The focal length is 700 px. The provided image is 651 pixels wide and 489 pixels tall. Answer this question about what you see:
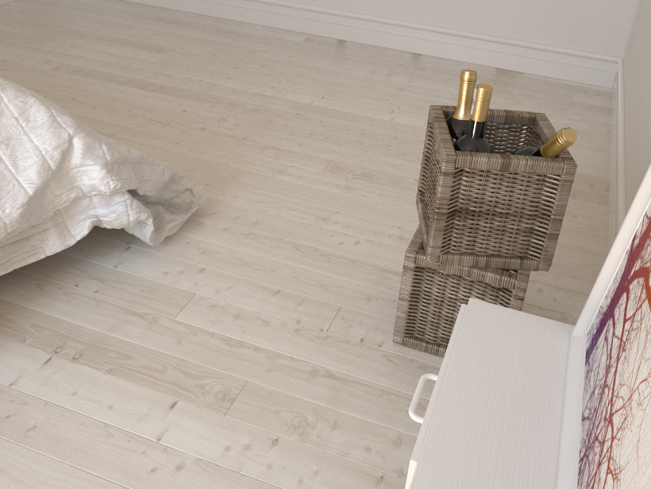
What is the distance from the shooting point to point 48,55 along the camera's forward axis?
3.25 m

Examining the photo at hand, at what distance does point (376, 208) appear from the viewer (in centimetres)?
227

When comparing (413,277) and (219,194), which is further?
(219,194)

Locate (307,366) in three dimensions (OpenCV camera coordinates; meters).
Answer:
(-0.04, 0.28, 1.65)

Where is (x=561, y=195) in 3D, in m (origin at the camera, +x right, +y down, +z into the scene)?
(0.49, -0.10, 1.45)

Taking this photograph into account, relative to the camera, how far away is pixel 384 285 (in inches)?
75.8

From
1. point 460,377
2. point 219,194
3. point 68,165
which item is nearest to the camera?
point 460,377

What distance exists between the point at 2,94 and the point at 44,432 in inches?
31.5

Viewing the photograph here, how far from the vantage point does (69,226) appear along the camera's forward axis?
1808mm

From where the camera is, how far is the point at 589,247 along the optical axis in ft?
7.07

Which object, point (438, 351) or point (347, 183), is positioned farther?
point (347, 183)

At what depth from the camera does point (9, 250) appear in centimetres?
175

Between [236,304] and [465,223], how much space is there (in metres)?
0.65

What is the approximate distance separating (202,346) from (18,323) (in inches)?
17.6

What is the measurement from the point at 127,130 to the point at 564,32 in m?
2.14

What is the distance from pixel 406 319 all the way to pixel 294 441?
1.31 ft

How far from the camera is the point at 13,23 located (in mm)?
3615

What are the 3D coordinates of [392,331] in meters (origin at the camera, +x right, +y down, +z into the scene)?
(0.17, 0.22, 1.77)

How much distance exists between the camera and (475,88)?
1.40 m

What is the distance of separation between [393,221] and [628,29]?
1.86 m

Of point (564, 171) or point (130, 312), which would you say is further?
point (130, 312)

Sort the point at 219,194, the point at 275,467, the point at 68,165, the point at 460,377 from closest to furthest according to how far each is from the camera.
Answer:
the point at 460,377
the point at 275,467
the point at 68,165
the point at 219,194

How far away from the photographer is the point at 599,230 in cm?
224
